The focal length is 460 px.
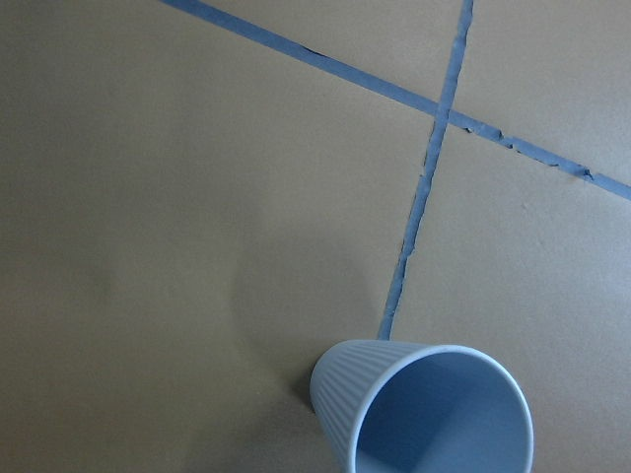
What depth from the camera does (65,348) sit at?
24.2 cm

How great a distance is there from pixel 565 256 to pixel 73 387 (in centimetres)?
33.1

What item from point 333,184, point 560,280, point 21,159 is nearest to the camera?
point 21,159

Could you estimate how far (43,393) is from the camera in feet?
0.78

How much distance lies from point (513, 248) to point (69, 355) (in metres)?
0.29

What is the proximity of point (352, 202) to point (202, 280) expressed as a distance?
0.10 m

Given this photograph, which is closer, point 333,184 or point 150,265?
point 150,265

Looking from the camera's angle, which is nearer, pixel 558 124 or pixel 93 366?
pixel 93 366

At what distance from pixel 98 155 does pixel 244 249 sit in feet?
0.31

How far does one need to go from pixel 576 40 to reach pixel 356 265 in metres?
0.25

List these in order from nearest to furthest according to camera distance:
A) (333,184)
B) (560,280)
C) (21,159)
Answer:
(21,159) < (333,184) < (560,280)

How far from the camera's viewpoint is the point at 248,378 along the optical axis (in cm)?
26.7

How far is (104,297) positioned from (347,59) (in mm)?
205

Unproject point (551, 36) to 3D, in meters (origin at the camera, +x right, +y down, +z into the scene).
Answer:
(0.177, -0.152, 0.343)

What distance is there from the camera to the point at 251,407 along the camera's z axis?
0.27 meters

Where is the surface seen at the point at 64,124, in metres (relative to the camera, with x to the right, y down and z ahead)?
(-0.136, -0.062, 0.248)

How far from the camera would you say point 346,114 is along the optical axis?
0.29 metres

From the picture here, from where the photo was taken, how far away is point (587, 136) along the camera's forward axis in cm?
34.7

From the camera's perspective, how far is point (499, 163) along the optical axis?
324 mm

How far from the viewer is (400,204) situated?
300 millimetres

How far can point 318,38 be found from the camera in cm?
29.1

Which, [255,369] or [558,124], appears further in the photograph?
[558,124]

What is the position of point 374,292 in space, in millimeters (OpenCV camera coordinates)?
(37, 34, 292)
